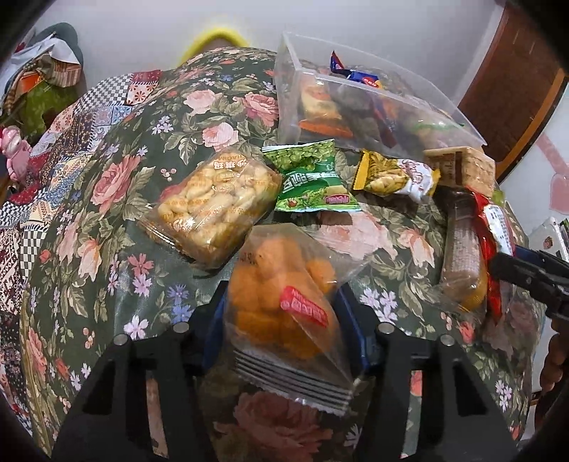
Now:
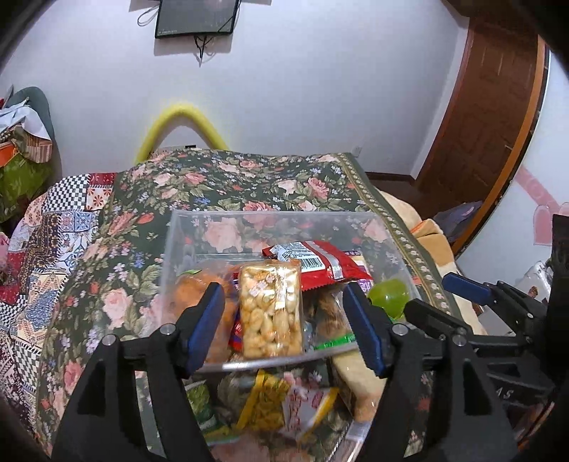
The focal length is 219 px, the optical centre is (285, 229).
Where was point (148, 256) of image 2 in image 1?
[236, 75]
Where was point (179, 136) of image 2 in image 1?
hidden
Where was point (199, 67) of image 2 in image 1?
out of view
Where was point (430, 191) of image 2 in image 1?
hidden
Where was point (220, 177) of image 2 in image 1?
hidden
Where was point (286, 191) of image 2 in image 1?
hidden
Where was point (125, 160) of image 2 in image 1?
hidden
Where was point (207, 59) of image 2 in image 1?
out of view
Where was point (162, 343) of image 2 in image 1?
on the gripper
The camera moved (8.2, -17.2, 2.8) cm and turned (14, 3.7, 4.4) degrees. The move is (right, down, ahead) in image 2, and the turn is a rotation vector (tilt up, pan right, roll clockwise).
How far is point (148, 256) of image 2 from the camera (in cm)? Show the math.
Match in image 1: (236, 75)
Lens distortion: too large to triangulate
Depth by eye ≈ 24.3 cm
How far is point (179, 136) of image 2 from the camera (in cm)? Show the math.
Match in image 1: hidden, so can't triangulate
Depth by eye ≈ 107.1 cm
